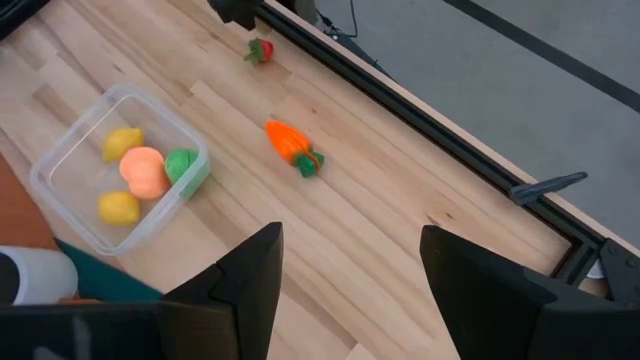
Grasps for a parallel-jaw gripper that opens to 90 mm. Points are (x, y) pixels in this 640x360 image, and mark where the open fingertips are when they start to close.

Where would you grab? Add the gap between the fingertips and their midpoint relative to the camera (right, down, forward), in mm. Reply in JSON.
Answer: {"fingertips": [[277, 165], [309, 134]], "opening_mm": 59, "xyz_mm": [-32, -44, 430]}

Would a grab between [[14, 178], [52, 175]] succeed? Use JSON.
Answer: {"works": false, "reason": "finger_hits_object"}

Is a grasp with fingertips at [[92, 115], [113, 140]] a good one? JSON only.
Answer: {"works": true}

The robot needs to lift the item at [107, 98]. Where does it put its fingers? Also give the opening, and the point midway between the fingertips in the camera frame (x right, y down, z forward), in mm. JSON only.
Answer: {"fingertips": [[173, 139], [194, 121]], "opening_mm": 36, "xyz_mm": [-170, -68, 417]}

